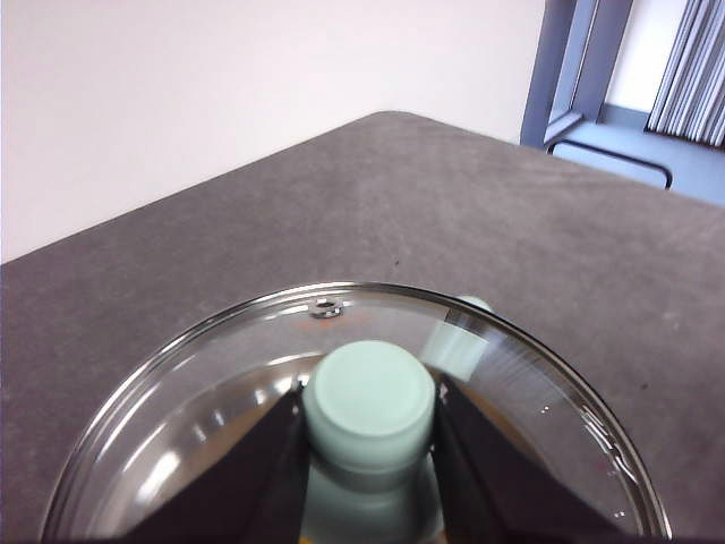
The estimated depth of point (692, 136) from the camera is 290.2 centimeters.
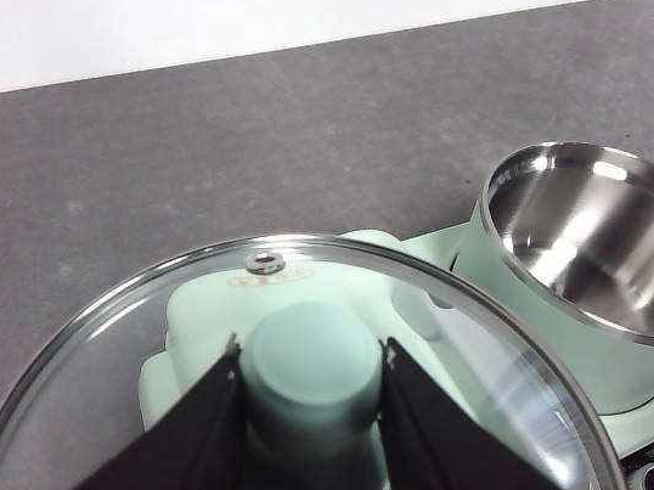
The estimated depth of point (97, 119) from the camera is 56.8 centimeters.
